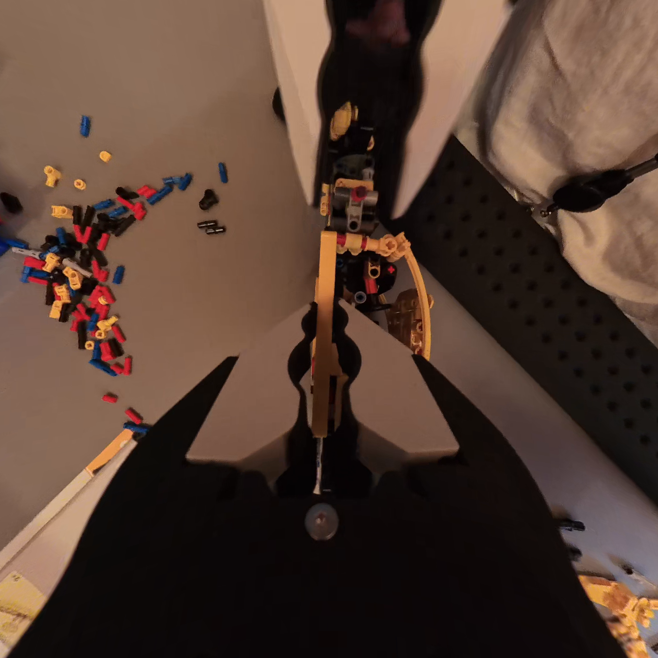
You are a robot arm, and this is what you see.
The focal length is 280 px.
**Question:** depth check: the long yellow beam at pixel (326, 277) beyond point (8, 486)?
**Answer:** nope

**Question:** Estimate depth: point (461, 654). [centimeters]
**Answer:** The depth is 4 cm.

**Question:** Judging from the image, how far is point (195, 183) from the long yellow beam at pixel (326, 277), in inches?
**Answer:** I'd say 8 in.

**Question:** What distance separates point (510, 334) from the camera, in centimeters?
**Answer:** Depth: 25 cm.

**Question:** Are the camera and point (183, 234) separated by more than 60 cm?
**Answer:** nope

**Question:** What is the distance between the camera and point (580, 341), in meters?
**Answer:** Point (580, 341) sits about 0.25 m away.

